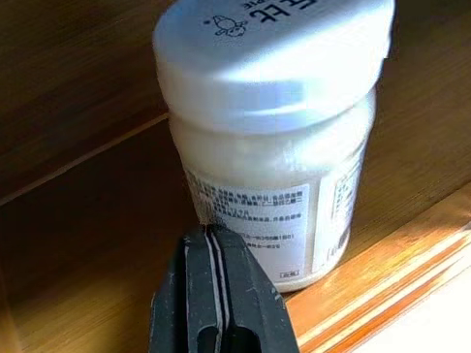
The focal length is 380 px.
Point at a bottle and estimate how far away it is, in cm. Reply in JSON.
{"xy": [269, 69], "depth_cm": 7.7}
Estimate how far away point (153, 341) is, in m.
0.069
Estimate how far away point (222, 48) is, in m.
0.083
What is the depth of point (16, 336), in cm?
16.0
